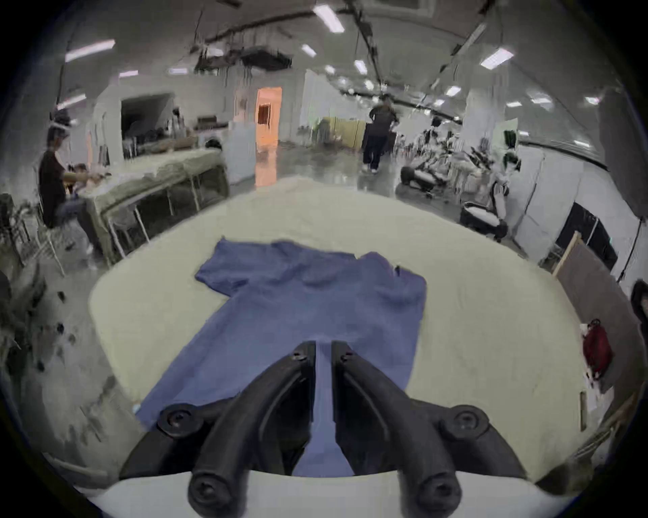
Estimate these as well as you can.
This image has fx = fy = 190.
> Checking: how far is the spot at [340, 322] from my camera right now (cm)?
about 31.1 centimeters
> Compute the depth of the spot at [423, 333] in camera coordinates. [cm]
about 31.2 centimeters
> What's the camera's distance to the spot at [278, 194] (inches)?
about 29.0 inches
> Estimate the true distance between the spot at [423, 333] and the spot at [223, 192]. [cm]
about 191.2 centimeters
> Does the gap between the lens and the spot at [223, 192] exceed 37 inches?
yes
